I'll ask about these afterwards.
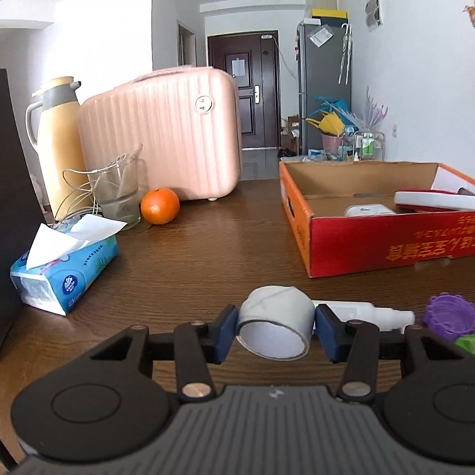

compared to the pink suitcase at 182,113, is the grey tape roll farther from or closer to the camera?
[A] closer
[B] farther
[A] closer
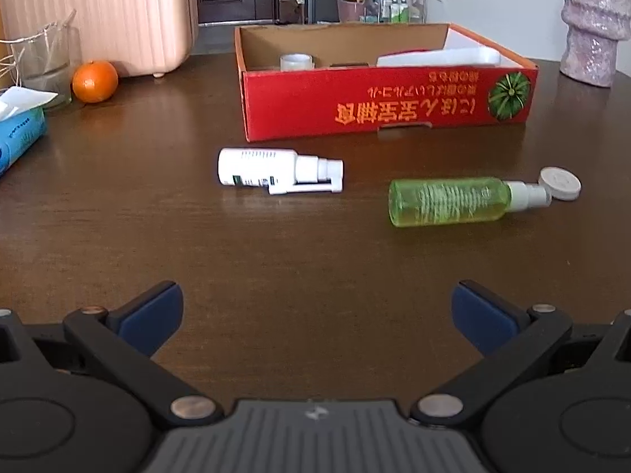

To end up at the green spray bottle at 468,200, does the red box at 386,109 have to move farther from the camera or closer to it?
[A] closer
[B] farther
[A] closer
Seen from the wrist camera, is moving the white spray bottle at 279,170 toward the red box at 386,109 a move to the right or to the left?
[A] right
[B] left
[A] right
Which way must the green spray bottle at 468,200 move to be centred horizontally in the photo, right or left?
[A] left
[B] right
[A] left
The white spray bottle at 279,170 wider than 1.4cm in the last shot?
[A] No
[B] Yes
[B] Yes
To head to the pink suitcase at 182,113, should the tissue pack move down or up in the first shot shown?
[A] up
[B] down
[A] up
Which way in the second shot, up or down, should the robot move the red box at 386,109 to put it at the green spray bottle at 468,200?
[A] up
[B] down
[B] down
